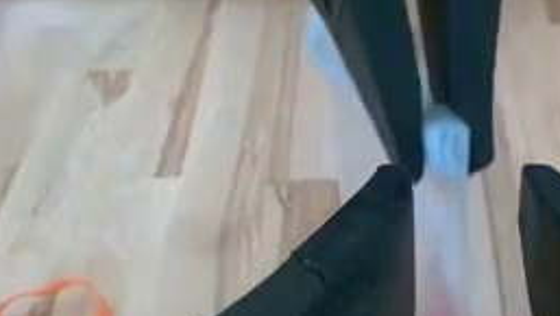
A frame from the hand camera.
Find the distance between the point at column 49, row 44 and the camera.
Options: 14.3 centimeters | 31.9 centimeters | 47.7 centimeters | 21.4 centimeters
47.7 centimeters
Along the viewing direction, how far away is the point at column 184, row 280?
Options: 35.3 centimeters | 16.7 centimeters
35.3 centimeters
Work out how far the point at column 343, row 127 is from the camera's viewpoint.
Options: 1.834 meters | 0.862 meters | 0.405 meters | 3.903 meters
0.405 meters
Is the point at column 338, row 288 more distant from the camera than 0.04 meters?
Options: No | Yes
Yes
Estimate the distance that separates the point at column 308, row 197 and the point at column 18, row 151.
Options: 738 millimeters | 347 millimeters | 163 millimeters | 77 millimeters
163 millimeters
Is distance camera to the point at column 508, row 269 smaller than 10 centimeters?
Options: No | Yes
No
